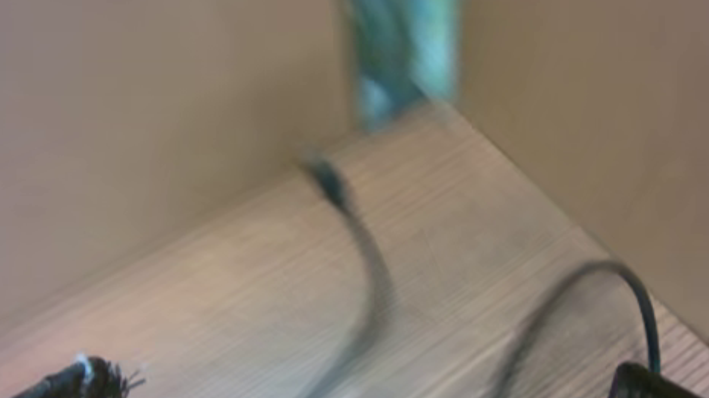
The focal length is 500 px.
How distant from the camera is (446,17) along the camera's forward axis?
0.31 m

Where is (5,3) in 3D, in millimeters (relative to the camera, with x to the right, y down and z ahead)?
(-130, -73, 188)

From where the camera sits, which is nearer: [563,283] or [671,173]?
[671,173]

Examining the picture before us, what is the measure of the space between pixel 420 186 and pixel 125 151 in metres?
0.18

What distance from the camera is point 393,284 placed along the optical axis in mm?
292

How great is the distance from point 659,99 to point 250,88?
7.87 inches

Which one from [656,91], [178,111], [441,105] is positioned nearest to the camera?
[656,91]

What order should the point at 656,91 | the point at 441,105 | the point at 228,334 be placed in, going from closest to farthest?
the point at 656,91 < the point at 228,334 < the point at 441,105

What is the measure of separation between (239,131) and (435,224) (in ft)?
0.43

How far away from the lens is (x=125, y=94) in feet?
0.78

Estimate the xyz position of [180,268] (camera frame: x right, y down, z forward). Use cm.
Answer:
(-11.0, 4.4, 31.5)

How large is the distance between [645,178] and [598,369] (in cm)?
10.2

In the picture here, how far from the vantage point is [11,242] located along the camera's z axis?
0.26 m

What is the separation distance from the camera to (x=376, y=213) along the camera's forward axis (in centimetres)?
32.1

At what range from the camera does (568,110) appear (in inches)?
9.95

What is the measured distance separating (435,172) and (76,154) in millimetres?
211

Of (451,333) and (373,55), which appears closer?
(451,333)

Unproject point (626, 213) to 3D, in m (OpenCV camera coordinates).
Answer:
(0.142, 0.008, 0.253)

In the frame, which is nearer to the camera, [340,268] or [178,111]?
[178,111]

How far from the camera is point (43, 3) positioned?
0.638 ft

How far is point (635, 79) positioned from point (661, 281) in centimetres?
11.4

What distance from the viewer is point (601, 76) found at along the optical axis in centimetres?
22.3

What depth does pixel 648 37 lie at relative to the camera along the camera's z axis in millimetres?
193
